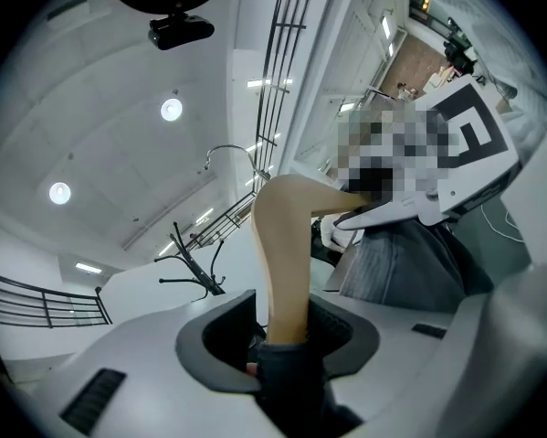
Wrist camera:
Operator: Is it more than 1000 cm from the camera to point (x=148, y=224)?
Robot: No.
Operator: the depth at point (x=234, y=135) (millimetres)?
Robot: 5061
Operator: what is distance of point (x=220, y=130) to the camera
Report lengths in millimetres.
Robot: 4782
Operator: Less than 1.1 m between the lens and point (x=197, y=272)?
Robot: Yes.
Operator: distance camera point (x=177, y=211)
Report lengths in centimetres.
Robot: 577.0
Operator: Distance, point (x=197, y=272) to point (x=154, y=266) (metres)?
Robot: 3.067
